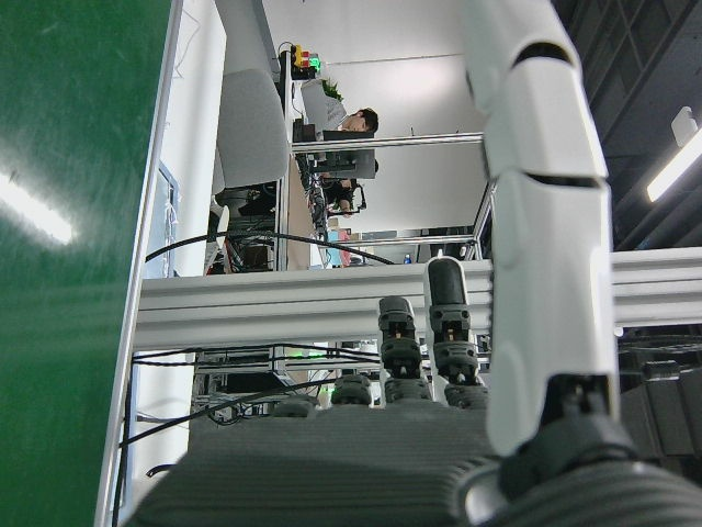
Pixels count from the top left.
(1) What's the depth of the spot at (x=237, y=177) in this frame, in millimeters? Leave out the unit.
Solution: 1870
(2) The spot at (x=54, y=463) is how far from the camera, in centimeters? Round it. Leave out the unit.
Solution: 23
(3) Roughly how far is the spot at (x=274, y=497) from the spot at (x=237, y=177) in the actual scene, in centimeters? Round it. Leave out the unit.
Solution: 188
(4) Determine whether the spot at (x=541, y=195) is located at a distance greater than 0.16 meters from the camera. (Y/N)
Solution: N.
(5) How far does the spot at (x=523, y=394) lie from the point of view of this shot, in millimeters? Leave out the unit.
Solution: 71
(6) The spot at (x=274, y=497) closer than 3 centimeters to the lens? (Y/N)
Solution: N.
